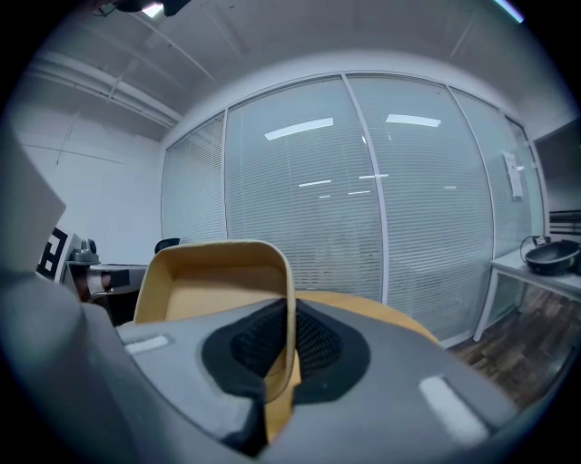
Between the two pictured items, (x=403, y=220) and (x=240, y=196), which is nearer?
(x=403, y=220)

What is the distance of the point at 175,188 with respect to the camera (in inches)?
47.78

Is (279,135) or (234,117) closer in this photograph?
(279,135)

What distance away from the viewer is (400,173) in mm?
682

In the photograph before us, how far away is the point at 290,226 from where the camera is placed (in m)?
0.886

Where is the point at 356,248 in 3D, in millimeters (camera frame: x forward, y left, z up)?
(775, -387, -114)

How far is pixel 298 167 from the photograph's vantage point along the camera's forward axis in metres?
0.862

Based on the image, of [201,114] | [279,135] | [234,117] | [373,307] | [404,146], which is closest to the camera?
[373,307]

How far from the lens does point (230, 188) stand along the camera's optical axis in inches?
39.79

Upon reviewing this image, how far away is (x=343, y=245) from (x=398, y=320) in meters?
0.490

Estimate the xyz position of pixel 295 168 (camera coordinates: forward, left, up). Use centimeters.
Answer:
(86.7, -2.4, 41.3)

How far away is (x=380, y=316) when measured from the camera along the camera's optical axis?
1.477 feet

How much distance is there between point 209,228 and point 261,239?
1.708ft

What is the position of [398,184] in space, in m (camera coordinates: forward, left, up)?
(0.690, -0.645, 0.278)

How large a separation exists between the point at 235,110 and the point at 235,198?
910 millimetres

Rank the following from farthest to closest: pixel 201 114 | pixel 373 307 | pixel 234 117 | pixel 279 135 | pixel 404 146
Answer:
pixel 201 114 → pixel 234 117 → pixel 279 135 → pixel 404 146 → pixel 373 307

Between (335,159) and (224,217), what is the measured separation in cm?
90.7

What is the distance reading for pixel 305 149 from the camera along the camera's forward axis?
2.773 feet

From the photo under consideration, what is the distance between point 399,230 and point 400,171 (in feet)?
1.206

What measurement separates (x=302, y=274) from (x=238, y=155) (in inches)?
40.68

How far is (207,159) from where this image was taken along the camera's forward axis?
3.536 feet

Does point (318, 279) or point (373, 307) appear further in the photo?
point (318, 279)

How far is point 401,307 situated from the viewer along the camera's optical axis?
684 mm
